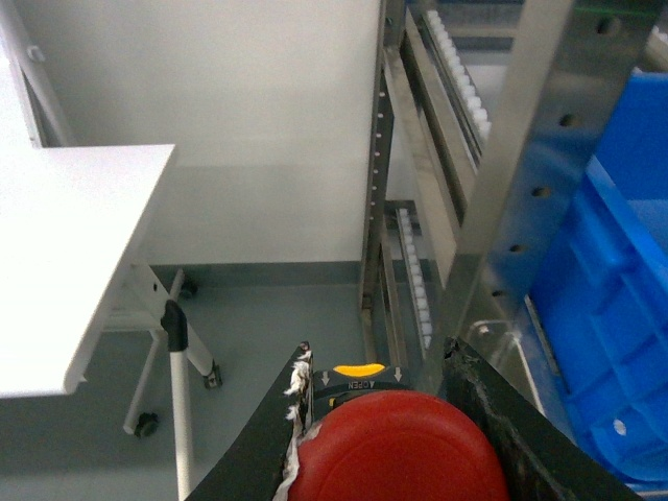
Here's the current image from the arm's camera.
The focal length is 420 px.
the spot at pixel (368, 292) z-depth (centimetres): 126.7
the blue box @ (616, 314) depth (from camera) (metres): 0.295
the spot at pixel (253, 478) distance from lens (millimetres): 60
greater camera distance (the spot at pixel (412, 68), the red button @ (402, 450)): spot at pixel (412, 68)
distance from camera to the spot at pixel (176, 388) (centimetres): 84.0
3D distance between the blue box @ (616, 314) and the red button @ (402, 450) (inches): 11.5
